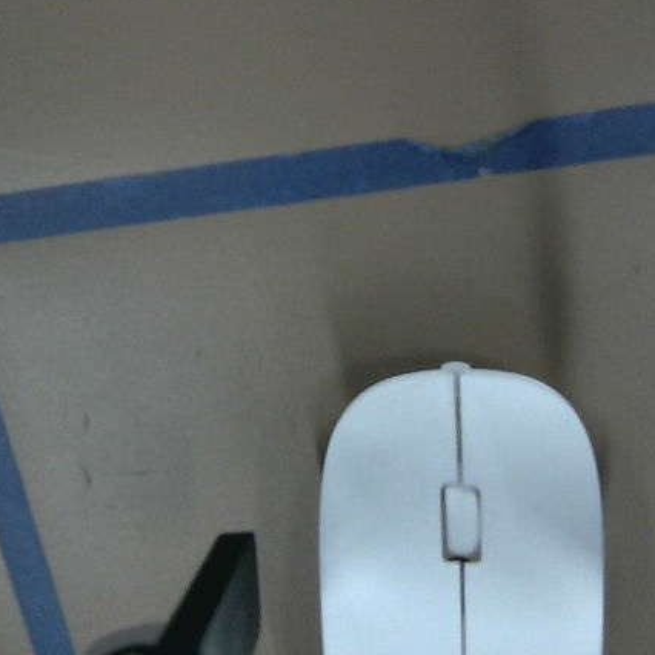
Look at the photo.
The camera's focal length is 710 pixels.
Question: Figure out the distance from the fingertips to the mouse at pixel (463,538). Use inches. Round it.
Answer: 1 in

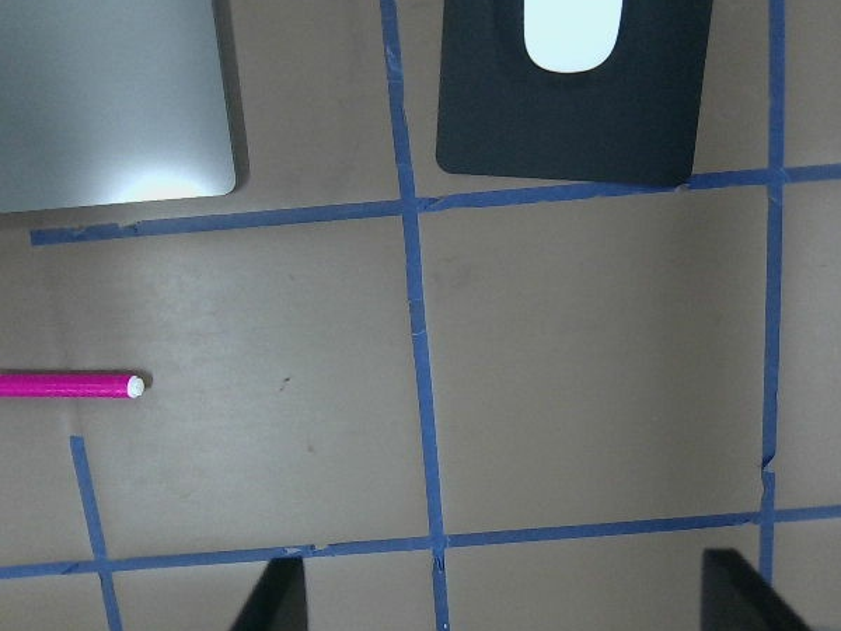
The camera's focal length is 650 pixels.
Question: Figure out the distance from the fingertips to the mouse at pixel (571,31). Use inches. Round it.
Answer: 13 in

